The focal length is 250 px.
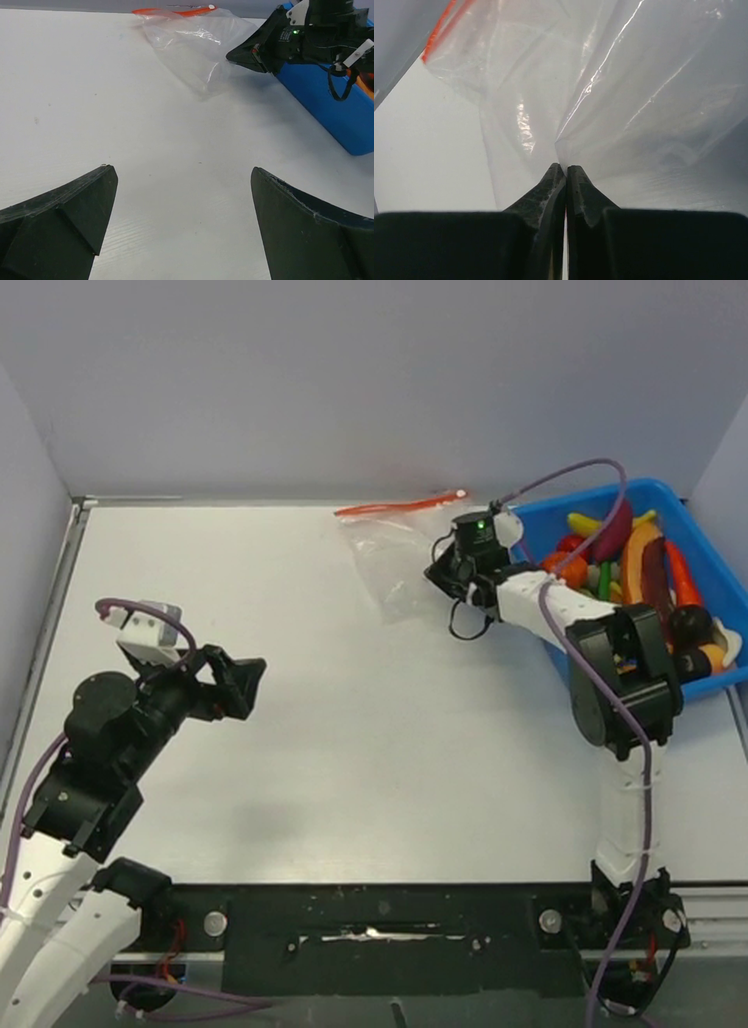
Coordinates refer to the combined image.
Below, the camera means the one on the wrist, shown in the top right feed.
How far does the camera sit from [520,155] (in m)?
0.258

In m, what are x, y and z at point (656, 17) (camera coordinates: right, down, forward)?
(0.062, -0.079, 0.158)

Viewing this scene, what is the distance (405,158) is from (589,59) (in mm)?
393

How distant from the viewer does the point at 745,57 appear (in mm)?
133

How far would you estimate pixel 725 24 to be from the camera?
137 millimetres

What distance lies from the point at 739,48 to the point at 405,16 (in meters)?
0.388

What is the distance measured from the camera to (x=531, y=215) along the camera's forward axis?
75mm

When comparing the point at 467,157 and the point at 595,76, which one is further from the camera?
the point at 467,157

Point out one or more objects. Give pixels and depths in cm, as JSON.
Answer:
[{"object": "zipper", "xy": [444, 29], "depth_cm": 29.0}]

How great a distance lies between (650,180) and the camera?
17.6 cm

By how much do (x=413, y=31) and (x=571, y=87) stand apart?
0.297 meters

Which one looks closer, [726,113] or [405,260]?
[405,260]

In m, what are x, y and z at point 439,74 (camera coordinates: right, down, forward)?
(-0.156, -0.085, 0.330)

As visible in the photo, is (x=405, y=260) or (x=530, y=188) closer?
(x=405, y=260)

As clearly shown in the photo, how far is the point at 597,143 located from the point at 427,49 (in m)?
0.266

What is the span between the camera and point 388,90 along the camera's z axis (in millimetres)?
465

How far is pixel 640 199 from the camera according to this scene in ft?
0.602

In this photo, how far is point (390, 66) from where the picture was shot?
1.436ft
